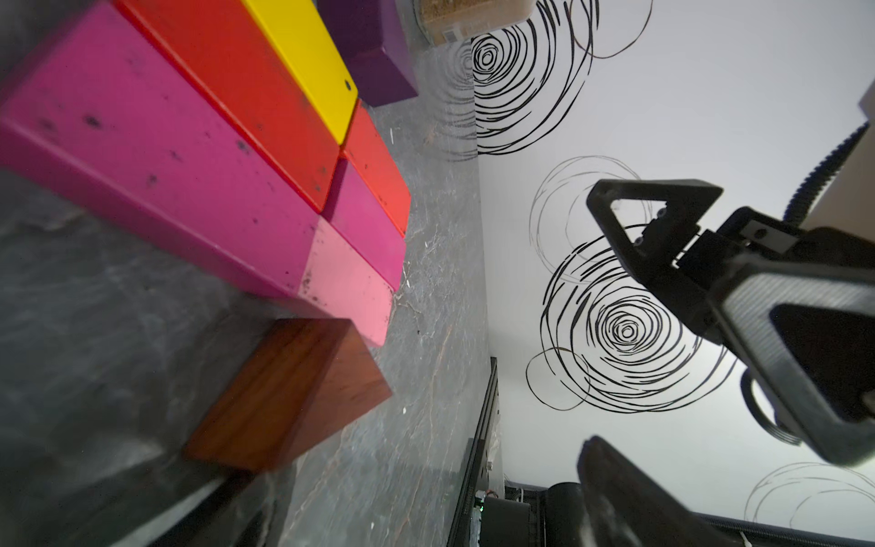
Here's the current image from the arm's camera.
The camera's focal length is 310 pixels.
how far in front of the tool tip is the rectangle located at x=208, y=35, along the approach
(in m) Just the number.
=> 0.023
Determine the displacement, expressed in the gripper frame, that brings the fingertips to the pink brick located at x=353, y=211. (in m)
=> left 0.032, up 0.054, forward 0.059
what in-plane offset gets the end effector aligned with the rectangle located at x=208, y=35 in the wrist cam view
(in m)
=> left 0.051, up 0.103
